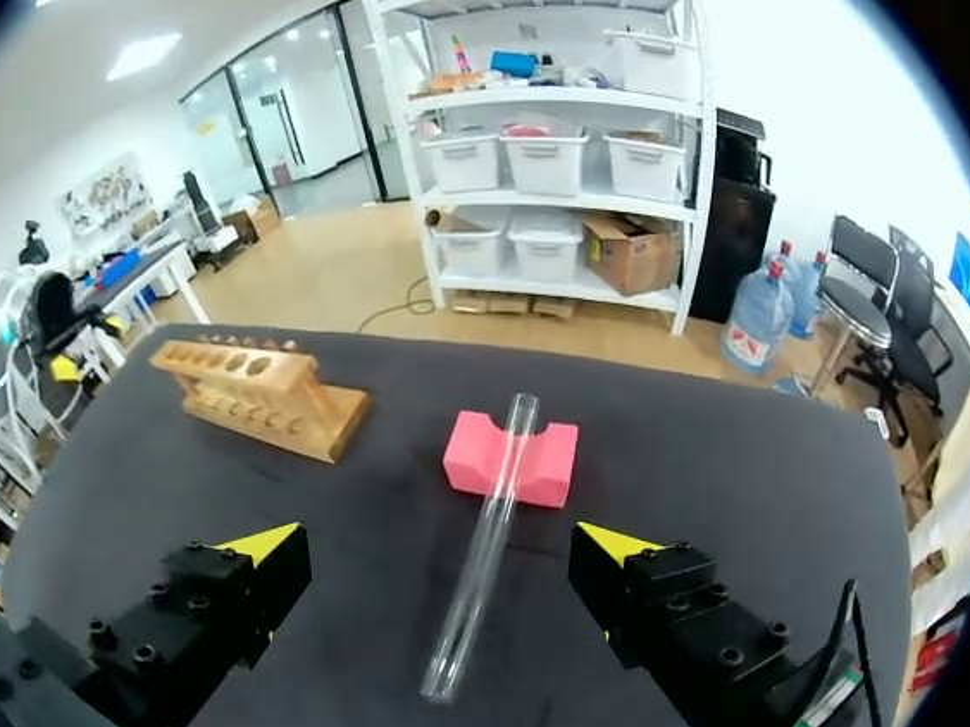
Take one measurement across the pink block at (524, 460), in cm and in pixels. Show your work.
Actual span ≈ 7.9 cm
Endpoints: (446, 447), (572, 468)
Span in pixels = sqrt((572 - 446)^2 + (468 - 447)^2) = 128 px
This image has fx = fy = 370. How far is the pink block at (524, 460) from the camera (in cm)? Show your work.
Distance from the camera = focal length * actual span / span in pixels = 370 * 7.9 / 128 = 22.8 cm
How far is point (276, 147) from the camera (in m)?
3.200
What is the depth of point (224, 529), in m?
0.248
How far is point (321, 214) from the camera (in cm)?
337.9
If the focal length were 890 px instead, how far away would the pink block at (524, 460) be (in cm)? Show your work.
Distance from the camera = focal length * actual span / span in pixels = 890 * 7.9 / 128 = 54.9 cm
